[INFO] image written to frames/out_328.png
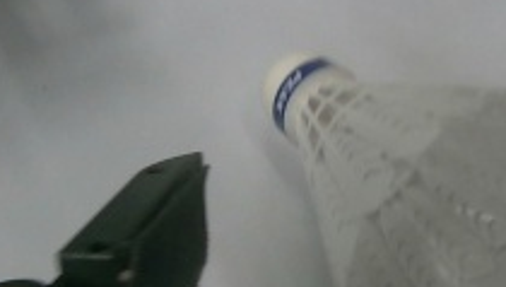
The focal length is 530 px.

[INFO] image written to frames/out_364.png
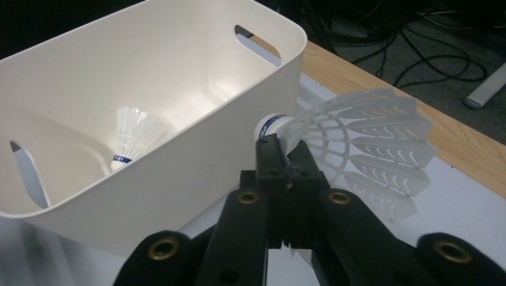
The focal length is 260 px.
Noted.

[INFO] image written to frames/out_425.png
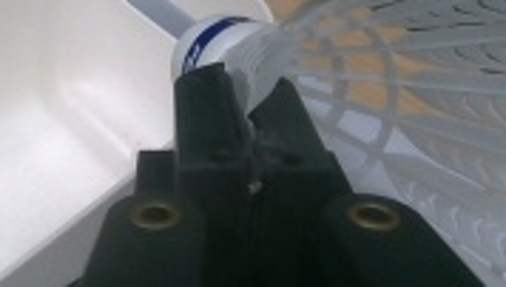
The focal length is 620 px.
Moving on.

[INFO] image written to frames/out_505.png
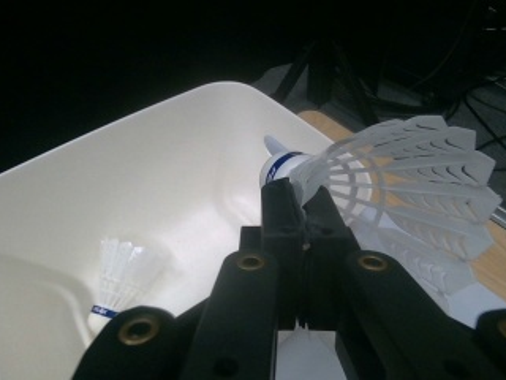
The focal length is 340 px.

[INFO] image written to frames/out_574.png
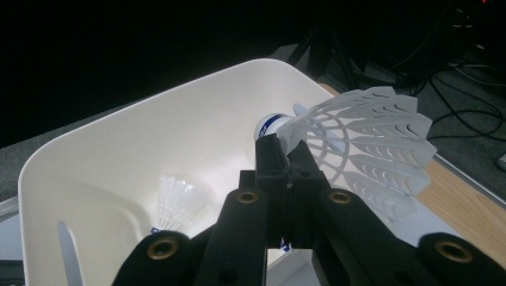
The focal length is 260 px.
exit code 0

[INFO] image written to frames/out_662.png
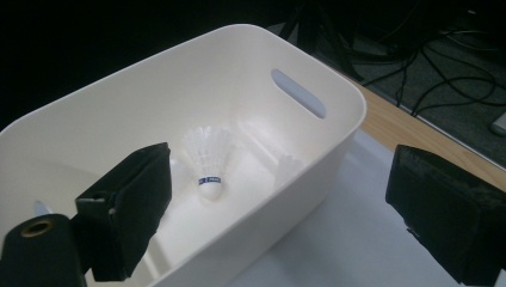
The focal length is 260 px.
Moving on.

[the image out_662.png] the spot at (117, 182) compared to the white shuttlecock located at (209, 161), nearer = the spot at (117, 182)
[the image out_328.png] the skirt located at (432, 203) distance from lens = 14.4 cm
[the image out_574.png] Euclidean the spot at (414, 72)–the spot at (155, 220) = 150.5 cm
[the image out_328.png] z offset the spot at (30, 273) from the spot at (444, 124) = 7.1 cm
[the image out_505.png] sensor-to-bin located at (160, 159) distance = 32.2 cm
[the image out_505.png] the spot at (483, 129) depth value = 138.8 cm
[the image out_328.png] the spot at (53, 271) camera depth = 17.2 cm
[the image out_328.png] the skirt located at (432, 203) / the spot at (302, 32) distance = 7.8 cm
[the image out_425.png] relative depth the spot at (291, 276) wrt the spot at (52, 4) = -26.5 cm
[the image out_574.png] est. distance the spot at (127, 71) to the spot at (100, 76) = 10.8 cm
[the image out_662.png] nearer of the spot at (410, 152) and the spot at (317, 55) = the spot at (410, 152)
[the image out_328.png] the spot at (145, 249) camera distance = 7.3 cm
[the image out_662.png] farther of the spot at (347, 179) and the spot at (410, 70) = the spot at (410, 70)
